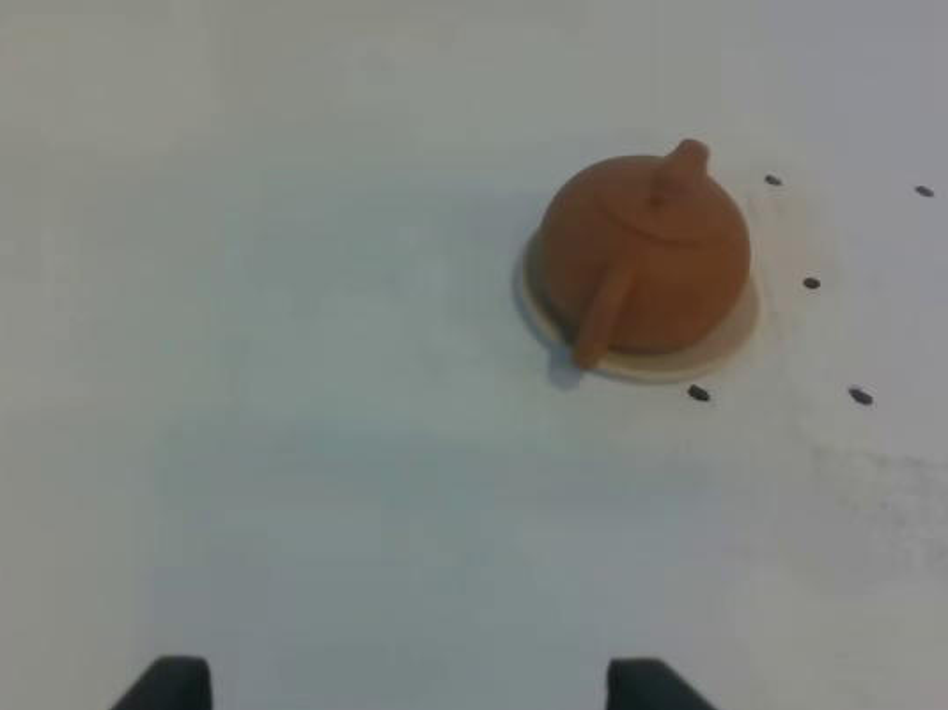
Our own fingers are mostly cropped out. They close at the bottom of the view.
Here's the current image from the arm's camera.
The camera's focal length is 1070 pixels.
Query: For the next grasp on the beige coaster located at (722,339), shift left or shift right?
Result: right
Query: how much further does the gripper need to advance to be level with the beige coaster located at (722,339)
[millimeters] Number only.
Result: 347
